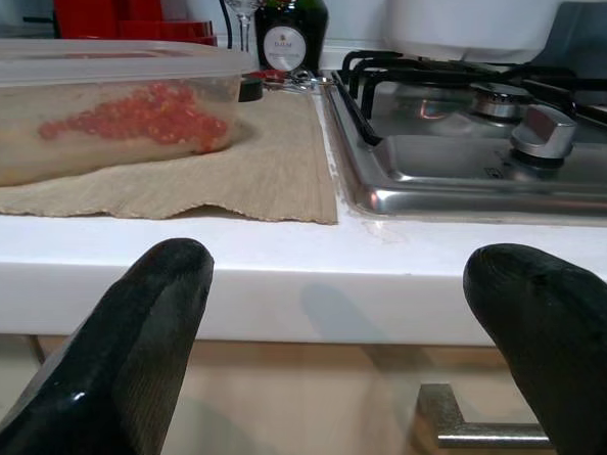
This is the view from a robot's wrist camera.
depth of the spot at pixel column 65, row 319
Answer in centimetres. 16.5 cm
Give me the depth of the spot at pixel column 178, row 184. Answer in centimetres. 21.6 cm
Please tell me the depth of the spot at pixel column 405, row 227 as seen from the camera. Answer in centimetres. 18.7 cm
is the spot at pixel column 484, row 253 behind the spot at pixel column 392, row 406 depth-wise no
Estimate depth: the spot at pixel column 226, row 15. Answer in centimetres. 55.2 cm
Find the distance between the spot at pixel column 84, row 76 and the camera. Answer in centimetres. 19.6 cm
